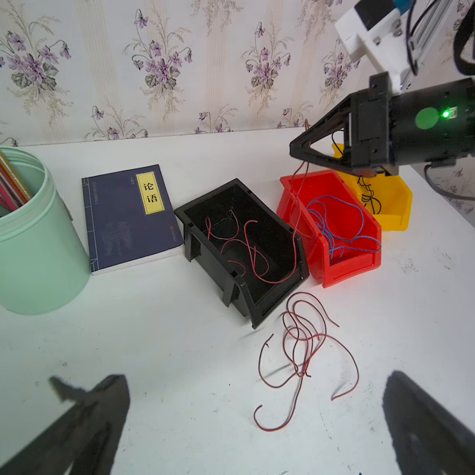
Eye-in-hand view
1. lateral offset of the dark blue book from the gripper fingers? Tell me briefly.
7.5 inches left.
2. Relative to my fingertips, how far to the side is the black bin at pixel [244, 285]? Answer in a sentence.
I'd say 0.6 inches left.
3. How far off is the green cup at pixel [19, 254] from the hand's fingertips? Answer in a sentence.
The gap is 11.0 inches.
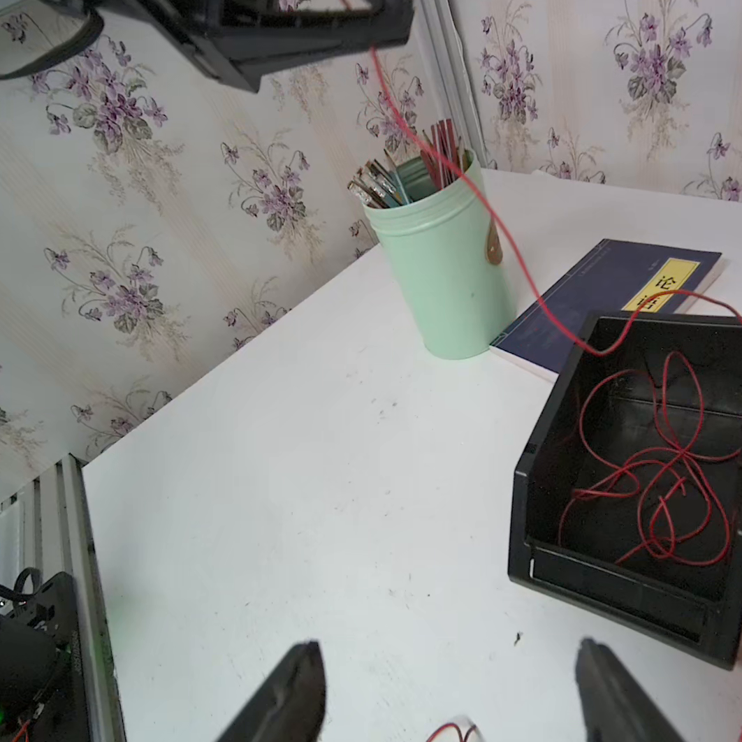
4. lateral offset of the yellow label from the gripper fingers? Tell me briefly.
8.3 inches right.
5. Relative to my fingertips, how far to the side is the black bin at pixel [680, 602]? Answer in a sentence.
I'd say 4.7 inches right.
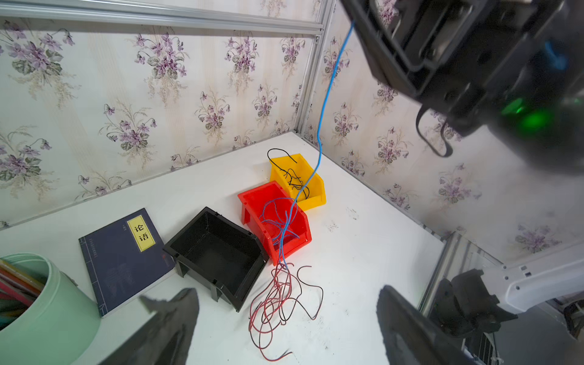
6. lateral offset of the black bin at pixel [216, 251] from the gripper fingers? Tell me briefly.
6.7 inches left.
